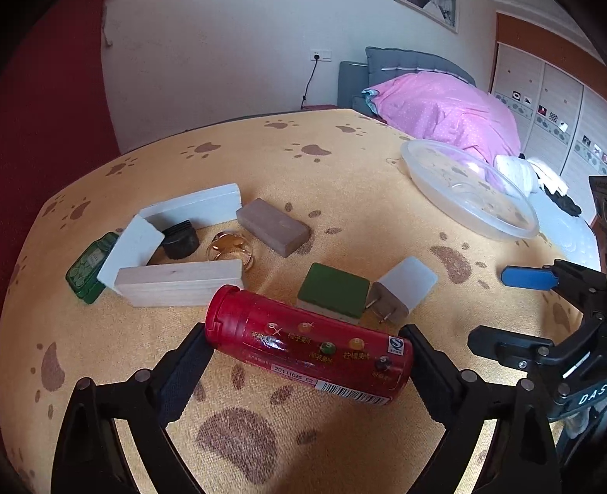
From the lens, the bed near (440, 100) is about 98.1 centimeters away.
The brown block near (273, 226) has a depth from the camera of 18.2 centimeters.
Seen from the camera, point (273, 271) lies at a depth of 16.9 centimeters.
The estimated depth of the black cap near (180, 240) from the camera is 16.2 centimeters.
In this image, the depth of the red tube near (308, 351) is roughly 8.6 centimeters.
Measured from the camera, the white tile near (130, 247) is 13.9 centimeters away.
